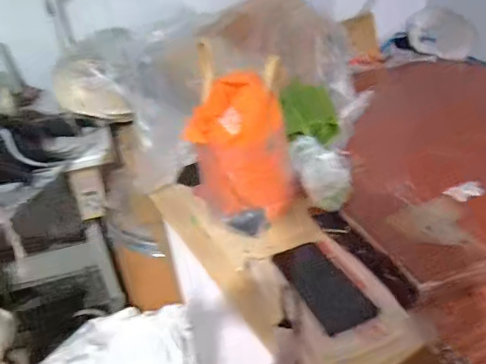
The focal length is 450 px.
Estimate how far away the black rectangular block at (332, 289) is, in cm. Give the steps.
Edge pixels: (296, 247), (356, 326)
Physical size ≈ 14.2 cm
Size in pixels = √((356 − 296)² + (326 − 247)²) = 99 px
Depth = focal length × physical size / size in pixels = 450 × 14.2 / 99 = 64.5 cm
